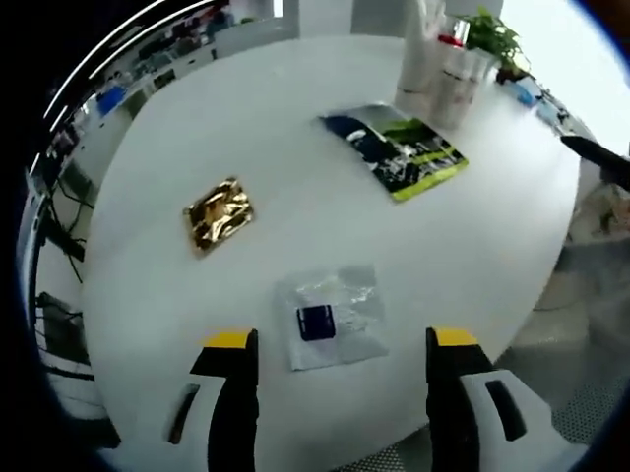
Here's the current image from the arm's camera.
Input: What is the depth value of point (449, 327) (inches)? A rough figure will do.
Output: 5 inches.
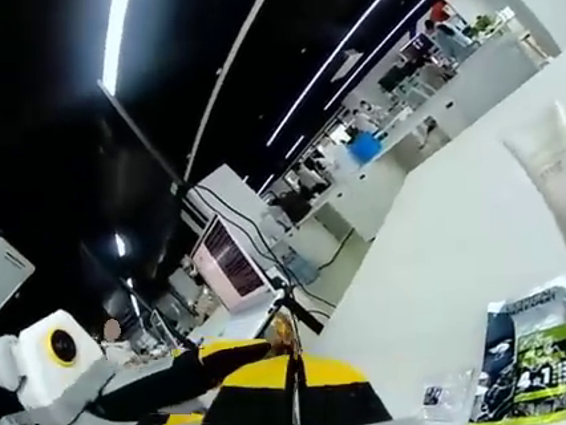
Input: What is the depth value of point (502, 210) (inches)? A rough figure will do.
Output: 14 inches.
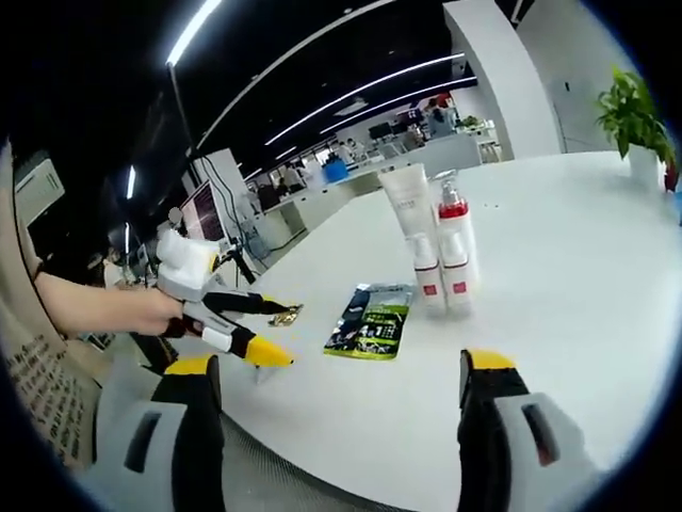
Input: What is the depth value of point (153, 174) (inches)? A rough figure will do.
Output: 23 inches.
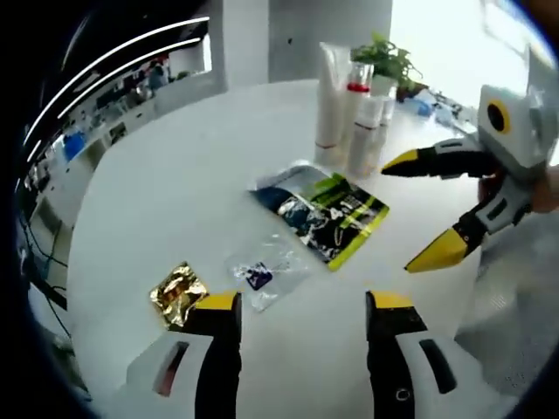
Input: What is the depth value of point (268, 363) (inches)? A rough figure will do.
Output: 4 inches.
